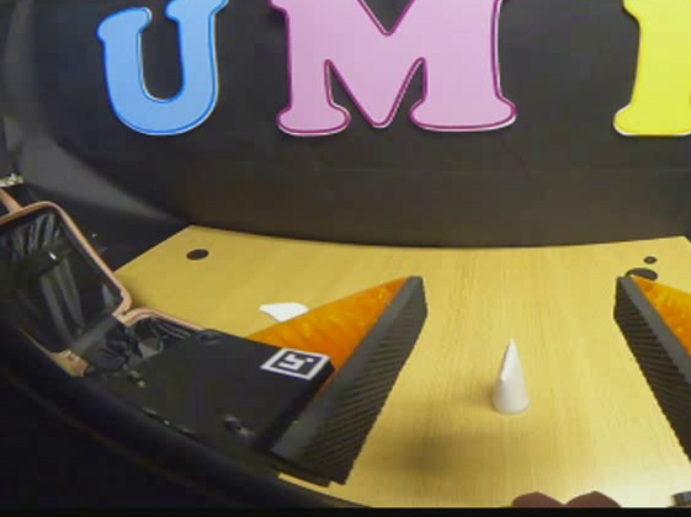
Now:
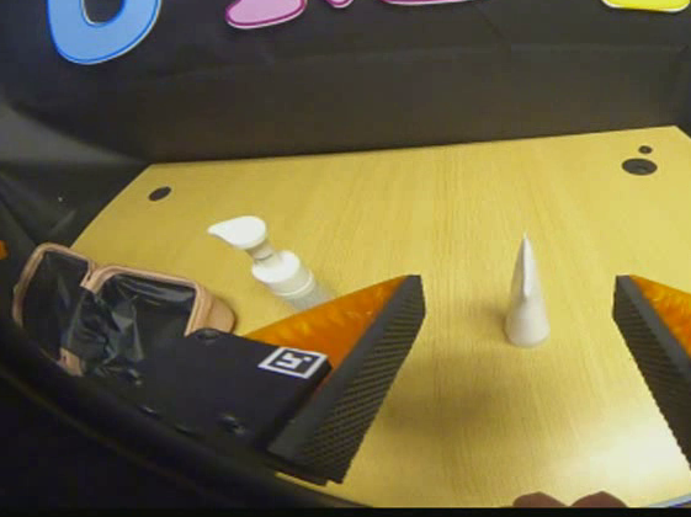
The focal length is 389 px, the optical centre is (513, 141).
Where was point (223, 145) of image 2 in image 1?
[262, 224]
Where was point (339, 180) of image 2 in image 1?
[366, 271]
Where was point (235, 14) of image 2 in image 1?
[286, 120]
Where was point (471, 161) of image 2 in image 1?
[487, 266]
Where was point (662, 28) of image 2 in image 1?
[672, 150]
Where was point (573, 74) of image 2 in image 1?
[586, 191]
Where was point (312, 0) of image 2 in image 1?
[354, 118]
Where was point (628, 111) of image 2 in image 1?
[638, 224]
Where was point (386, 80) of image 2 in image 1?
[416, 189]
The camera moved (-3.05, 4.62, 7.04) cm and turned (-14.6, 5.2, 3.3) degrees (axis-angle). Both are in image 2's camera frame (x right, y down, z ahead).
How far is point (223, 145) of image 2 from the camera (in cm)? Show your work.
Match in image 1: (262, 224)
Lens distortion: too large to triangulate
Depth ≈ 56.4 cm
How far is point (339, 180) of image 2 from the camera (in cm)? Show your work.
Match in image 1: (366, 271)
Lens distortion: too large to triangulate
Depth ≈ 58.8 cm
